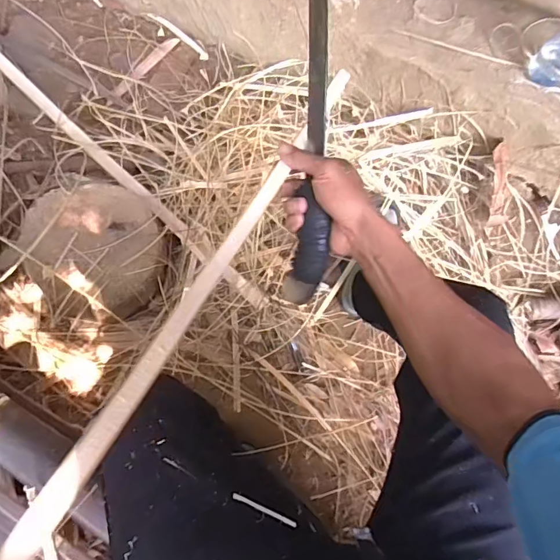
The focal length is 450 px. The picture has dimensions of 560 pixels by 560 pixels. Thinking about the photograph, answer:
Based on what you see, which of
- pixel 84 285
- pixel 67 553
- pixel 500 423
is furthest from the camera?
pixel 84 285

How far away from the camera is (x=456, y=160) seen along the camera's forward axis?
105.4 centimetres

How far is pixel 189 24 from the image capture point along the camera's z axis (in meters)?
1.122

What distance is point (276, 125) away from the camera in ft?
3.289

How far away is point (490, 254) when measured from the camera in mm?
1054

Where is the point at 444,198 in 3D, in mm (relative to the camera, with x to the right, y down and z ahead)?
(381, -190, 1043)

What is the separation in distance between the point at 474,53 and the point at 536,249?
0.471 meters

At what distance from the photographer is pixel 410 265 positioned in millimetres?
429

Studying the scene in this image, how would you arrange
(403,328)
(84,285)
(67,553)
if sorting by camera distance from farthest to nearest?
(84,285), (67,553), (403,328)

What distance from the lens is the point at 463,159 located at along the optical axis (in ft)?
3.432

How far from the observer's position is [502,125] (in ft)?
3.214

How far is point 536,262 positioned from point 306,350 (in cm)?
58.9

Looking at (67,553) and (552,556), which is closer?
(552,556)

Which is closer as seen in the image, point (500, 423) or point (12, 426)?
point (500, 423)

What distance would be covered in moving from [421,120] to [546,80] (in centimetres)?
25.4

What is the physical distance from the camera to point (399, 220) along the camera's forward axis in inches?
40.36

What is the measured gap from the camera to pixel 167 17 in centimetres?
112.4

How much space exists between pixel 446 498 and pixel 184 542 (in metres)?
0.275

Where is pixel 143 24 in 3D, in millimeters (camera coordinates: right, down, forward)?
(-345, -650, 1140)

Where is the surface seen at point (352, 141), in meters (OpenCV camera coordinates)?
(0.163, -0.315, 1.016)

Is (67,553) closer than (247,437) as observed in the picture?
Yes

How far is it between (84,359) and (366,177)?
0.723 metres

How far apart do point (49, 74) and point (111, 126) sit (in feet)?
0.776
